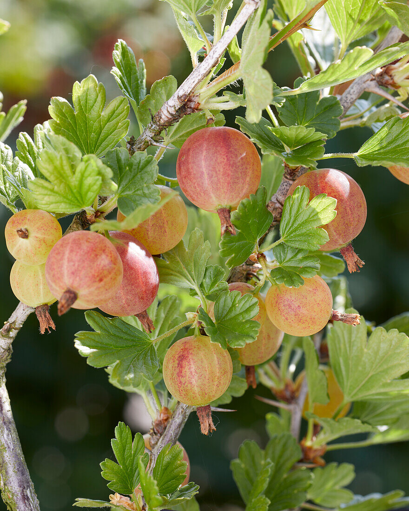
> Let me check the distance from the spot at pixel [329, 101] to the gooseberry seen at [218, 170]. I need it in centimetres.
4.4 centimeters.
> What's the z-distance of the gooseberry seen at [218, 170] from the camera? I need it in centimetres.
17.6 centimeters.
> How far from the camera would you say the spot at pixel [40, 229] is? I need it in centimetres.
17.0 centimeters.
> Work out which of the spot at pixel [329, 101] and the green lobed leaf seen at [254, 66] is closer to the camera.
The green lobed leaf seen at [254, 66].
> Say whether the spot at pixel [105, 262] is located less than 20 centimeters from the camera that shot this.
Yes.
